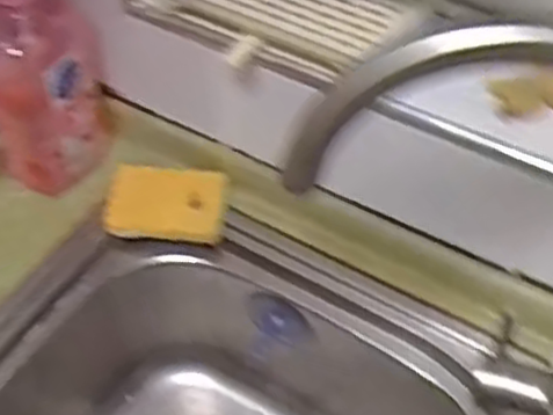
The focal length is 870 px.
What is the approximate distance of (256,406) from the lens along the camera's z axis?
37.01 inches

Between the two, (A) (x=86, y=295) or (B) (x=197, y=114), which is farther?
(B) (x=197, y=114)

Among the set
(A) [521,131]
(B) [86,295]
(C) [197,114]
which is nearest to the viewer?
(A) [521,131]

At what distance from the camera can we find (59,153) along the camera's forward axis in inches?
33.26

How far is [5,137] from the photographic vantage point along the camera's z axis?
0.85 m

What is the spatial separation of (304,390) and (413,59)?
528 mm

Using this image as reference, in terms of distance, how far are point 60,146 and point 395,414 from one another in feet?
1.36

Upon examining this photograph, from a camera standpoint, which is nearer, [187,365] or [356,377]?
[356,377]

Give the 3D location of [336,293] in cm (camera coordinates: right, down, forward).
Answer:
(5.6, 8.1, 81.2)

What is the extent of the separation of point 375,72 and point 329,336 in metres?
0.43

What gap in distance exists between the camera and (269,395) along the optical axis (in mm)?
937

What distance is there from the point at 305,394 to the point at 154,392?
0.17 meters

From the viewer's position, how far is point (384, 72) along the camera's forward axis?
422mm

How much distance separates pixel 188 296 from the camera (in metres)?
0.83

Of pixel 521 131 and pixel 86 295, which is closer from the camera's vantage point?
pixel 521 131

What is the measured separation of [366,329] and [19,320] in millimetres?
318

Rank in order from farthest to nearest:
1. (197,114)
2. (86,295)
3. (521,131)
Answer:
(197,114)
(86,295)
(521,131)

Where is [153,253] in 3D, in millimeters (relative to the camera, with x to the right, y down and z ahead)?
(-119, 44, 835)

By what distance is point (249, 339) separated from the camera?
33.93 inches

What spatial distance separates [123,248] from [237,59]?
0.22m

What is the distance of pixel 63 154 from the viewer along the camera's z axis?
0.85m

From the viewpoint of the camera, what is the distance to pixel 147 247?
32.90 inches

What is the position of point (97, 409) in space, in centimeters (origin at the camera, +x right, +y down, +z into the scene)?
(-19.8, 22.4, 94.1)
